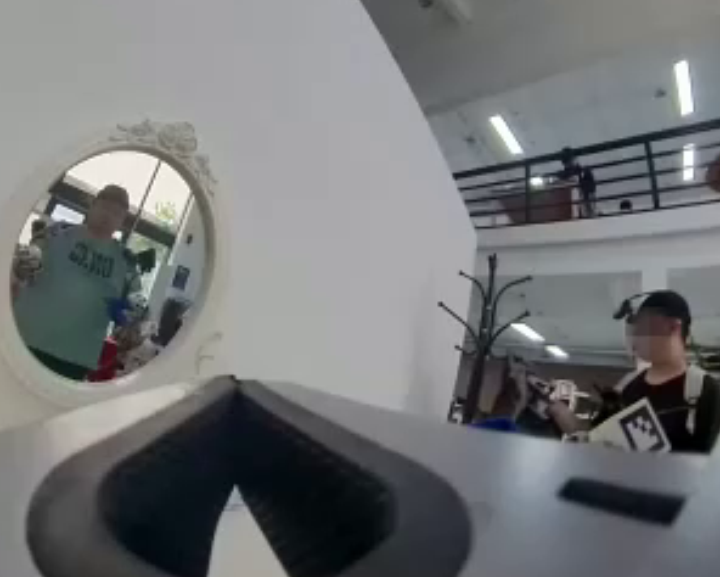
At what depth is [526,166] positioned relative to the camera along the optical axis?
413.8 cm

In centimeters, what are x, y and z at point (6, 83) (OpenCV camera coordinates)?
(-71.4, -40.3, 44.1)

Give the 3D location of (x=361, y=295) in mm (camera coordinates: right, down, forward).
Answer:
(5, 26, 1334)

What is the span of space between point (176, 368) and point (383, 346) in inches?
32.46

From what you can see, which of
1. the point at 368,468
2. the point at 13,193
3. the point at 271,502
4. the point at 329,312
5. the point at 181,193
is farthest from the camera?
the point at 329,312

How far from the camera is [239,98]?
90.0 cm

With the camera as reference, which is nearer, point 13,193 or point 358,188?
point 13,193

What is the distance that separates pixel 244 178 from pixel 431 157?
1133mm

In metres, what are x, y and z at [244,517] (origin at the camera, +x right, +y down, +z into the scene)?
(-0.235, 0.559, 0.820)

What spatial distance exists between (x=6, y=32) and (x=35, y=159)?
31.8 centimetres

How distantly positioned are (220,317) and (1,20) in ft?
2.972

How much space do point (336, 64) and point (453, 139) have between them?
196.88 inches

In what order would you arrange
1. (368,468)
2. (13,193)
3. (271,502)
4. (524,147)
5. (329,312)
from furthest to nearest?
(524,147)
(329,312)
(13,193)
(271,502)
(368,468)

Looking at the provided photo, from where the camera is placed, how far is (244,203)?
930 mm

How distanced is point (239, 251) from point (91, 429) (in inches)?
35.31

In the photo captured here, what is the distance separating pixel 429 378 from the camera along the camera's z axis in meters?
1.775

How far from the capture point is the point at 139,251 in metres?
0.750

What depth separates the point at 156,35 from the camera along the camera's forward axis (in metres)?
0.689

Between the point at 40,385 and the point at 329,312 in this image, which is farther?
the point at 329,312

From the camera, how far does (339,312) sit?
1.246 m

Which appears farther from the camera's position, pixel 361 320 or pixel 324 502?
pixel 361 320

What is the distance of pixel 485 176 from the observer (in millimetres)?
4526

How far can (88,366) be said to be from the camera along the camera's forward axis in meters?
0.675
